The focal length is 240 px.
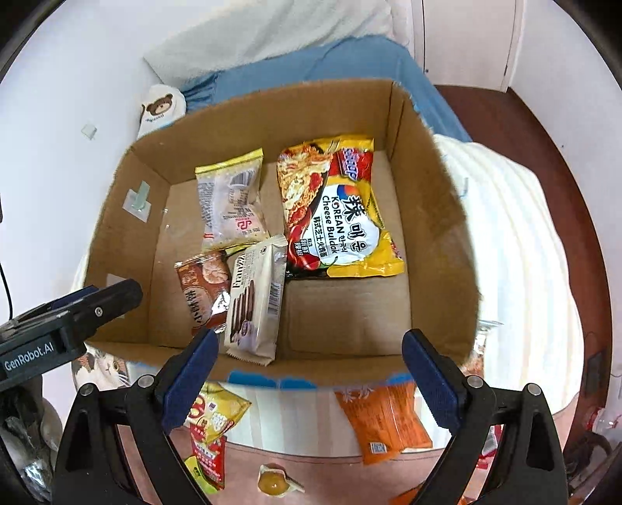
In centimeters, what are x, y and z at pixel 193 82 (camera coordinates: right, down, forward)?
(-71.6, -109.1, 99.9)

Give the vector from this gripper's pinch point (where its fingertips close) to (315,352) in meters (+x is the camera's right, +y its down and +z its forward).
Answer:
(0.001, 0.049, 0.093)

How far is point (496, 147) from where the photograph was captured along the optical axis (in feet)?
3.051

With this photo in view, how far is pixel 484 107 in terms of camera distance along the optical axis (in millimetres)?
1024

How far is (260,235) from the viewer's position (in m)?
0.259

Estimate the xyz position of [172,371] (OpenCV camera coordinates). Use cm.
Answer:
(-5.1, 3.9, 7.0)

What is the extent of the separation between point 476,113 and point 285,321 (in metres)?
1.659

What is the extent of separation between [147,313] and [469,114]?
67.65 inches

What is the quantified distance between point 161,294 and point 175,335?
0.183 feet

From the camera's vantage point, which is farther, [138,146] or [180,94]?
[180,94]

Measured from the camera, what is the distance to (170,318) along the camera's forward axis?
0.247m

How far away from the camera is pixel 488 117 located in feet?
3.263

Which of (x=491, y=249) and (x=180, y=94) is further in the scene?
(x=180, y=94)

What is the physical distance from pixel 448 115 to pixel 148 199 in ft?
2.578

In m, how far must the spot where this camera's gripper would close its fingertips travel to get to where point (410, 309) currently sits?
0.129

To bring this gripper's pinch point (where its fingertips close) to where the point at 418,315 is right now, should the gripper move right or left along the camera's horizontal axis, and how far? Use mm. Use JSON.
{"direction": "right", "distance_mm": 93}

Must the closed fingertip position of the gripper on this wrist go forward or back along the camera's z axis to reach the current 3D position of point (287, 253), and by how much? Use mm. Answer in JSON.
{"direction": "forward", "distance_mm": 106}

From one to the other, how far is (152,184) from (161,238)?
0.074 m

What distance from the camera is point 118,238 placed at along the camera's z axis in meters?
0.203

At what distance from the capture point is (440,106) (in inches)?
22.22

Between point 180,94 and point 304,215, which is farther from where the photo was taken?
point 180,94

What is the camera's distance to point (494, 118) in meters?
0.985

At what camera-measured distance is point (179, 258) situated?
0.856ft

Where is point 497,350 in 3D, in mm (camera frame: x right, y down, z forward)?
(162, 77, 155)

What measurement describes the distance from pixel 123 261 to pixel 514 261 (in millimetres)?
415
